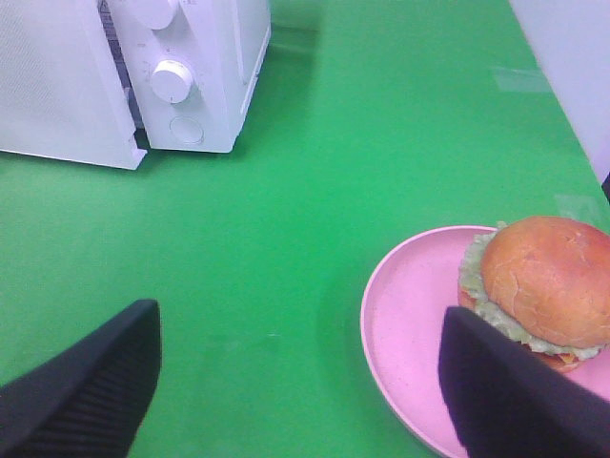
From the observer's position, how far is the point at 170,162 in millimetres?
535

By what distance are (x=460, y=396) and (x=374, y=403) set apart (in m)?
0.263

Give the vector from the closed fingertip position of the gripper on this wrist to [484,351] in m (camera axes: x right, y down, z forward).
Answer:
(0.038, -0.001, -0.018)

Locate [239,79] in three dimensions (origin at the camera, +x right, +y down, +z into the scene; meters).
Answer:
(-0.072, -0.144, 0.523)

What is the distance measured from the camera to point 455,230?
43.2 cm

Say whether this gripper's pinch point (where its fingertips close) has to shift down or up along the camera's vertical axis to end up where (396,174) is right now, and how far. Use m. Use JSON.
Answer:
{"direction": "up", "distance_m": 0.072}

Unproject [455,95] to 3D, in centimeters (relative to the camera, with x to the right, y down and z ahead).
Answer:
(19.6, -15.0, 62.6)

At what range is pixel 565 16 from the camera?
61.9 centimetres

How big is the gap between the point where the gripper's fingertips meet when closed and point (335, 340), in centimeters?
28.0

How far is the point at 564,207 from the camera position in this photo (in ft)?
1.610

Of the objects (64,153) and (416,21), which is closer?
(64,153)

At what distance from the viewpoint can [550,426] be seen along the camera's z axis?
0.080m

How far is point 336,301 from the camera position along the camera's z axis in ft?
1.358

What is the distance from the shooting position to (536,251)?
0.333 m

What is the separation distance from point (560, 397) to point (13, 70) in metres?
0.531

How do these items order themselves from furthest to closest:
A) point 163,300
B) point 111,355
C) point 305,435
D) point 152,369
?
point 163,300, point 305,435, point 152,369, point 111,355

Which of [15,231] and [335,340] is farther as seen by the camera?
[15,231]

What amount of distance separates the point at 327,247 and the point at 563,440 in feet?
1.237

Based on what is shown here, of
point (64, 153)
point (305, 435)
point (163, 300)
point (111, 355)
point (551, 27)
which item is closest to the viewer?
point (111, 355)

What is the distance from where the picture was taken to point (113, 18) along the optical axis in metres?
0.420

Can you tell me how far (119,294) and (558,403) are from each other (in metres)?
0.397

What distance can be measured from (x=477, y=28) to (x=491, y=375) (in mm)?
760

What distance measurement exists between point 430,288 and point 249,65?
0.335 metres

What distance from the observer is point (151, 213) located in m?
0.483

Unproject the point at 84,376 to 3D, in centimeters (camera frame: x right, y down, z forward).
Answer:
(-3.5, 2.6, 7.7)

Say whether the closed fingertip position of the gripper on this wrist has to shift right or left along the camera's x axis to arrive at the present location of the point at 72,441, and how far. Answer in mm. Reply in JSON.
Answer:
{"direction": "left", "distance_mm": 34}

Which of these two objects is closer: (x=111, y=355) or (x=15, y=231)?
(x=111, y=355)
